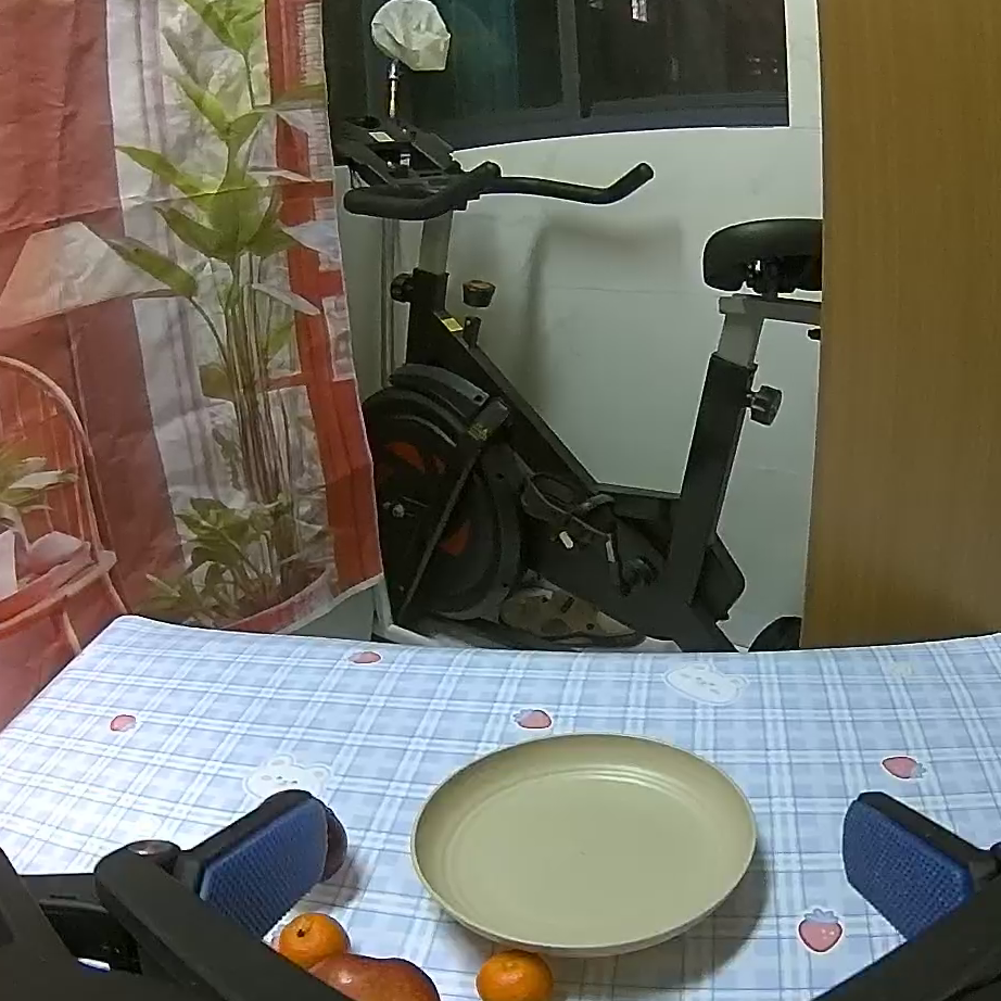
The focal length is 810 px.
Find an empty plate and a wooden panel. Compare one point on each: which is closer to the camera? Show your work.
Empty plate: pixel (584, 839), depth ≈ 47.4 cm
Wooden panel: pixel (1000, 264), depth ≈ 53.8 cm
Compare the depths: 47.4 < 53.8
Closer: empty plate
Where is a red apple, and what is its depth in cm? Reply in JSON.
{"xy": [381, 986], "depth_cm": 32.8}
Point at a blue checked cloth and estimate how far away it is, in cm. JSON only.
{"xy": [805, 709], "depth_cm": 58.7}
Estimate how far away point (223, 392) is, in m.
1.122
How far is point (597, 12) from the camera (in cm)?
129.2
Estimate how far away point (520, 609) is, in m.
1.641
